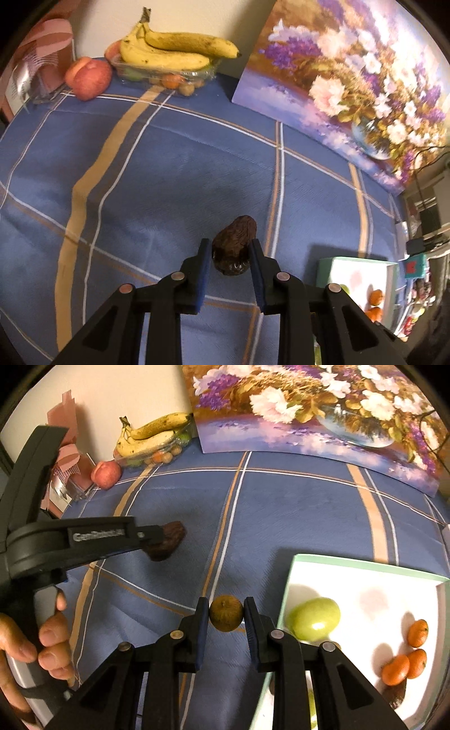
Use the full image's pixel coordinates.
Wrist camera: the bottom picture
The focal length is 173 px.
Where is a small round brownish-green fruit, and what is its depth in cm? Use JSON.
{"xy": [226, 613], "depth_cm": 11.1}
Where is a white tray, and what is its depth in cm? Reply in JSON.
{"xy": [366, 589], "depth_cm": 14.3}
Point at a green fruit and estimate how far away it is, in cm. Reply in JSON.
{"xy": [315, 618], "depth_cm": 11.9}
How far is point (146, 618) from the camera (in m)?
0.18
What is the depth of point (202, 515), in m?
0.23
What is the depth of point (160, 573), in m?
0.21
